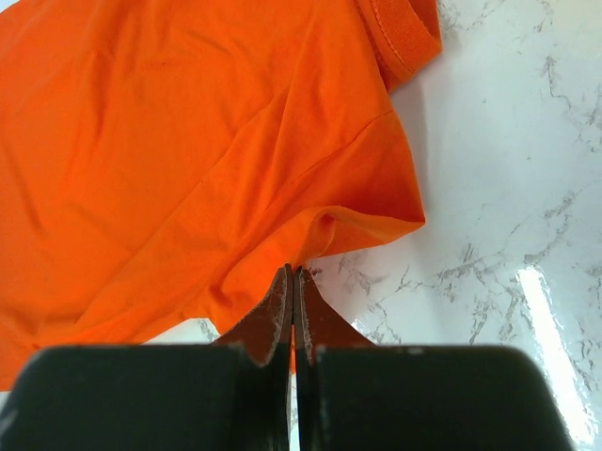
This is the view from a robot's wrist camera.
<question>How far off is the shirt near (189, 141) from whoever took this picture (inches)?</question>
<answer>11.3</answer>
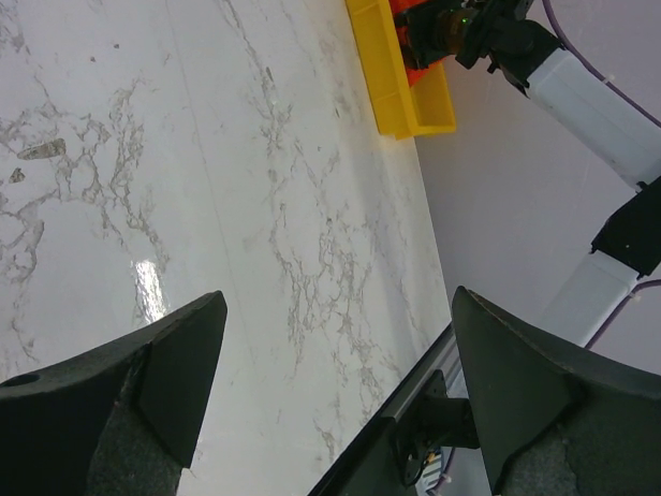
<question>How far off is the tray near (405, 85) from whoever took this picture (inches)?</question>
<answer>22.7</answer>
